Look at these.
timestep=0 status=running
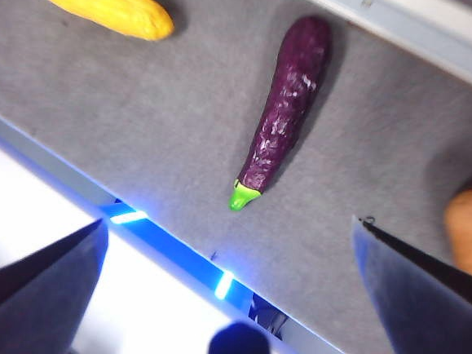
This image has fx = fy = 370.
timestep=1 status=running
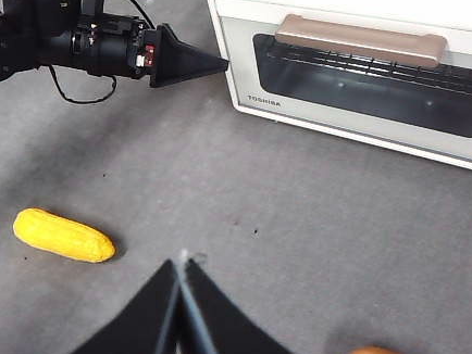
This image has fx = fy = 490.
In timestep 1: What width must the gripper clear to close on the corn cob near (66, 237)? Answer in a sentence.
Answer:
The true width of the corn cob near (66, 237) is 4.1 cm.
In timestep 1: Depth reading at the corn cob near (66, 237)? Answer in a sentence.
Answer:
The distance between the lens and the corn cob near (66, 237) is 55.2 cm.
